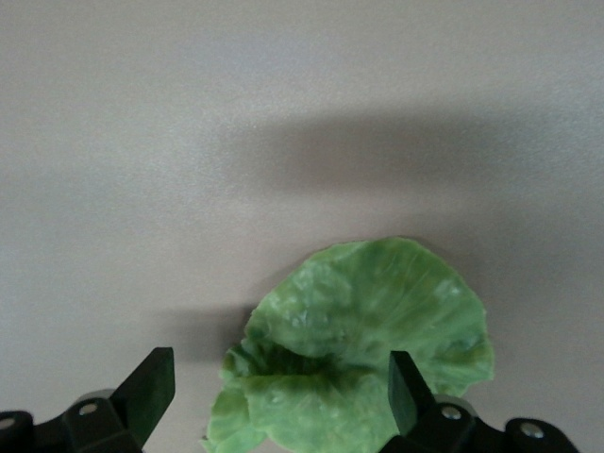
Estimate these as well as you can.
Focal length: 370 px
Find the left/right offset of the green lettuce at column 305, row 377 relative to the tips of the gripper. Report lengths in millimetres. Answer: 10 right
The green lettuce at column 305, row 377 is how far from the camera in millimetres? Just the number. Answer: 172
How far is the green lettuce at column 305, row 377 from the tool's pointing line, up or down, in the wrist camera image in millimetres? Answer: 8 down
